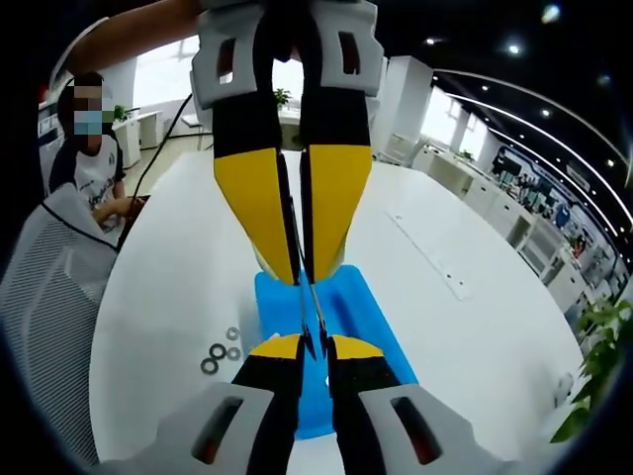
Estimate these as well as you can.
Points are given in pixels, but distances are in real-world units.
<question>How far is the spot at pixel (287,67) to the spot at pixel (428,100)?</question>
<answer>311.2 cm</answer>
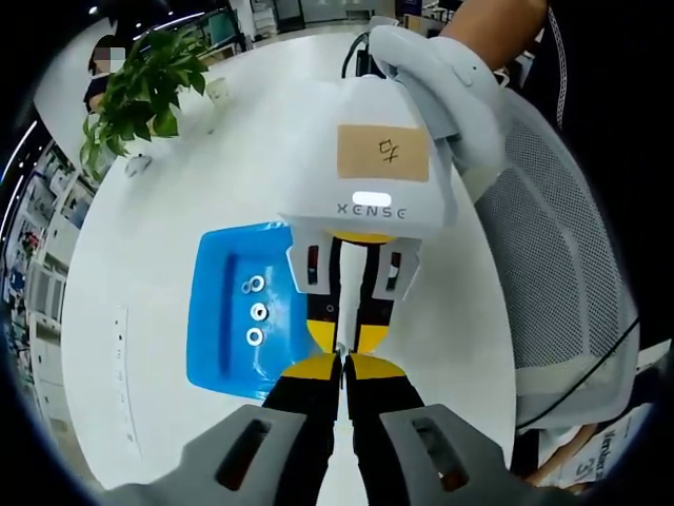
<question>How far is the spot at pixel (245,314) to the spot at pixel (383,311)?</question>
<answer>16.3 cm</answer>
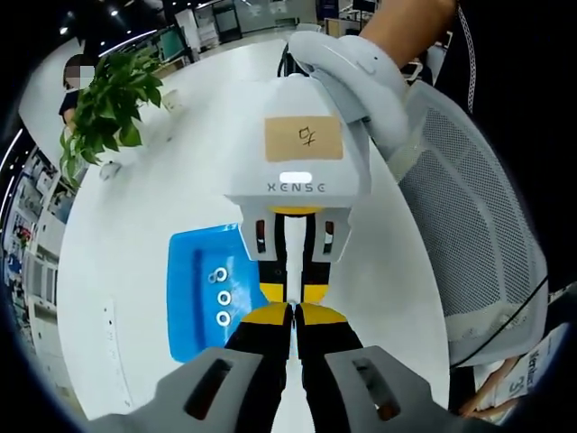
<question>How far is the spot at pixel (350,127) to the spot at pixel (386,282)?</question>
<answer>21.8 cm</answer>
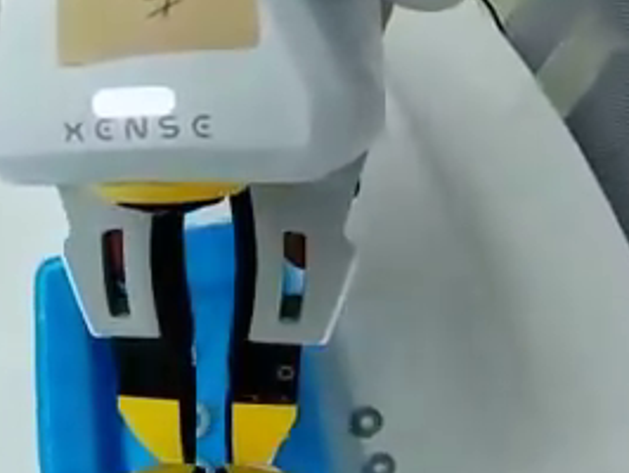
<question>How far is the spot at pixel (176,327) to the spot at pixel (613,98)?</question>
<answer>39.9 cm</answer>
